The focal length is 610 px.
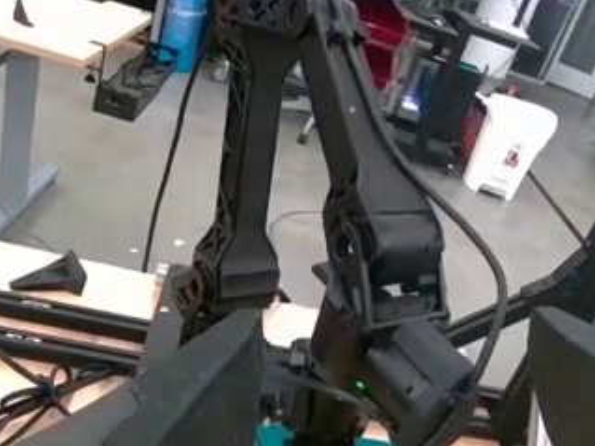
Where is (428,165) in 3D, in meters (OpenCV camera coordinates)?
(0.925, -0.406, 4.207)

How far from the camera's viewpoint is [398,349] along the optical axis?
39.3 centimetres

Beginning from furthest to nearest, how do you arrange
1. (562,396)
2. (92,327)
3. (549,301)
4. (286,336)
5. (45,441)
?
(286,336) > (92,327) > (549,301) > (562,396) > (45,441)

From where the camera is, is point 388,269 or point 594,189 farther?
point 594,189

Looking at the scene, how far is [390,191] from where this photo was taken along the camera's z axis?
0.414 meters

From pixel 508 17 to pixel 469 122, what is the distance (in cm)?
72.7

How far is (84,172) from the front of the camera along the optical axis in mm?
2727

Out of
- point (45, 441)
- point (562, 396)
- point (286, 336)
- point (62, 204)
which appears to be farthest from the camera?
point (62, 204)

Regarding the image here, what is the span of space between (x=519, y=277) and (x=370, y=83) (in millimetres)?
2895

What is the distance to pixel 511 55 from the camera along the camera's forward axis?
13.310 feet

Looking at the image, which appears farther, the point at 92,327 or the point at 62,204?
the point at 62,204

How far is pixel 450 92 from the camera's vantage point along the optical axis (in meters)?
4.094

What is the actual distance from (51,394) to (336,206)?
13.32 inches

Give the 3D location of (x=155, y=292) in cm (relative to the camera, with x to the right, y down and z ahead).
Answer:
(-17.4, 8.6, 76.5)

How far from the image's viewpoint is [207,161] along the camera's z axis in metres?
3.224

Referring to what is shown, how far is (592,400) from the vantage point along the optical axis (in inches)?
3.19

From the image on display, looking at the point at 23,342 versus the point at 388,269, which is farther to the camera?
the point at 23,342

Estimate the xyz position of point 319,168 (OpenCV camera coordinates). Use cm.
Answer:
(14.0, -31.9, 359.6)

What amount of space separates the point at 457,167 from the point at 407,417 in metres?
4.031

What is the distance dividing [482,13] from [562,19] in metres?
1.329

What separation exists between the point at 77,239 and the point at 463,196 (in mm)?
2473

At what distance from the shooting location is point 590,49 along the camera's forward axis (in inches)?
198.64

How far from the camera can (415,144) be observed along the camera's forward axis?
424.3cm
